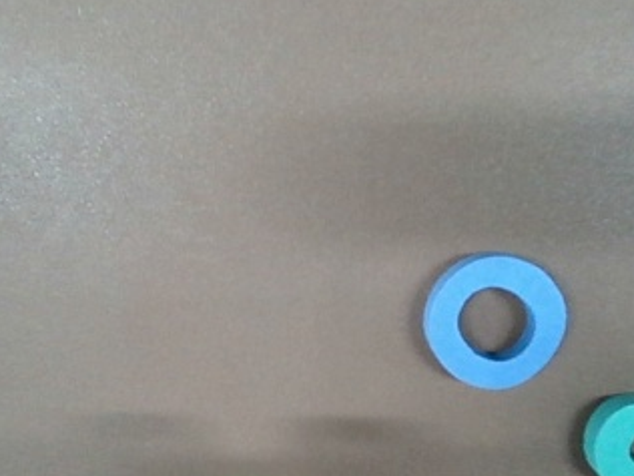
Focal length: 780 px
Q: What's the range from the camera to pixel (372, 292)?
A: Around 19.4 centimeters.
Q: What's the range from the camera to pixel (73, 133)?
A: Around 19.0 centimeters.
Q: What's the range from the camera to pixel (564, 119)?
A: Around 18.9 centimeters.
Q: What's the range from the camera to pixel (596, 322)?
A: Around 19.4 centimeters.
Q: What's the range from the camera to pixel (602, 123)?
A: Around 18.9 centimeters.
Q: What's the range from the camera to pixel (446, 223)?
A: Around 19.2 centimeters.
